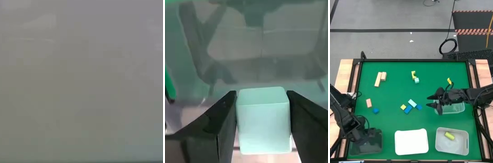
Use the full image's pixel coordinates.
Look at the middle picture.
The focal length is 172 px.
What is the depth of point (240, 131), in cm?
8.8
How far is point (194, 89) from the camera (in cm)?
20.9
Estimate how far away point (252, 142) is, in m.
0.090
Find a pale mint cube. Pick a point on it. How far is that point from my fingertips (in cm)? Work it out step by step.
Where the fingertips would meet: pixel (259, 99), depth ≈ 11.0 cm
Pale mint cube: pixel (262, 115), depth ≈ 8.6 cm
Ahead = object depth − fingertip depth = 8.6 − 11.0 = -2.4 cm
Right of the fingertips ≈ -0.1 cm
Down from the fingertips ≈ 0.4 cm
Straight-line distance = √(ahead² + right² + down²) = √((-2.4)² + (-0.1)² + 0.4²) = 2.4 cm
